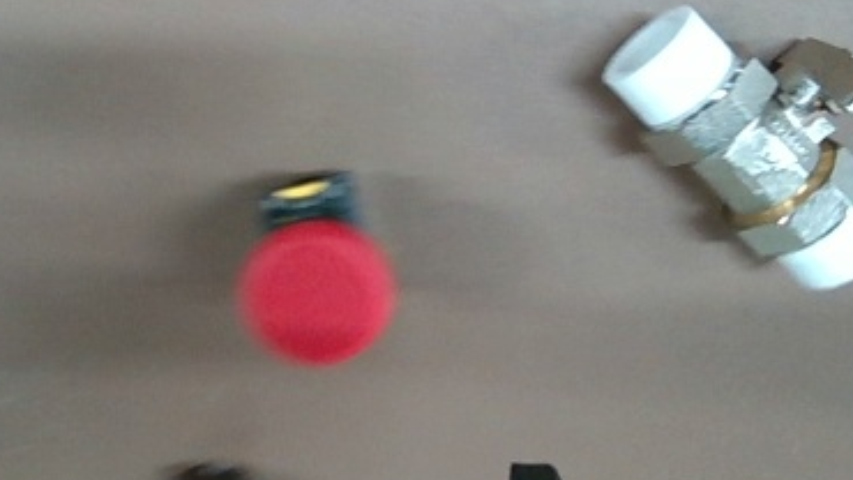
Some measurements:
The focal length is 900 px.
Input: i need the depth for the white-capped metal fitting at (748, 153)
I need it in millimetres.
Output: 259 mm
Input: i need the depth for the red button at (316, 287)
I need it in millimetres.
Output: 226 mm
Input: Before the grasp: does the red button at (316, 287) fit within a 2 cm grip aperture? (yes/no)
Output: No
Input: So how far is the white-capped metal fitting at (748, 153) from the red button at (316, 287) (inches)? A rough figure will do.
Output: 5 in
